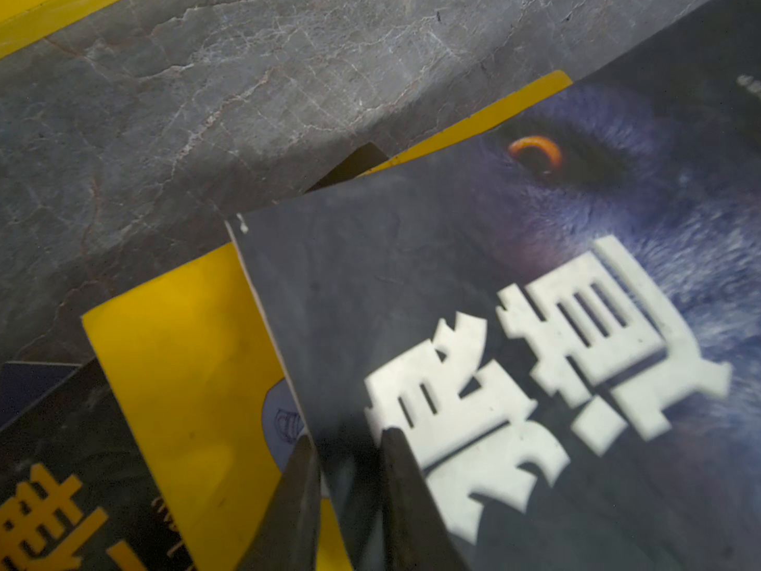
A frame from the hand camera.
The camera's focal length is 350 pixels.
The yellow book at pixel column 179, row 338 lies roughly 2.2 inches from the fingertips.
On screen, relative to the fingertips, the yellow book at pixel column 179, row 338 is higher.
